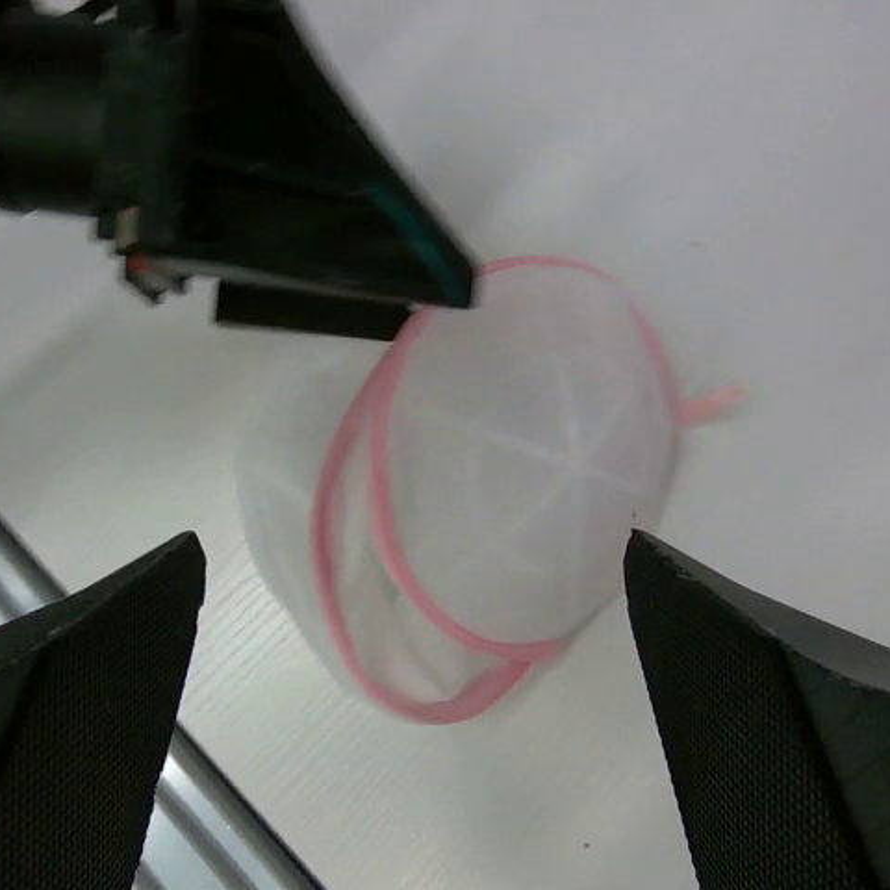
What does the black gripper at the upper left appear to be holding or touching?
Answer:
The edge of a soft white item with pink trim
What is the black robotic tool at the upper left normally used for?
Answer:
Gripping and moving things
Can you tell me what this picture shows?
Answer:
A soft white item with pink edging lies on a pale surface, with a black robotic tool reaching in from the upper left and dark gripper fingers at the lower corners.
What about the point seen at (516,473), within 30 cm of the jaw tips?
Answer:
yep
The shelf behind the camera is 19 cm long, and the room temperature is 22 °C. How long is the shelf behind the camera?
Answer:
19 cm
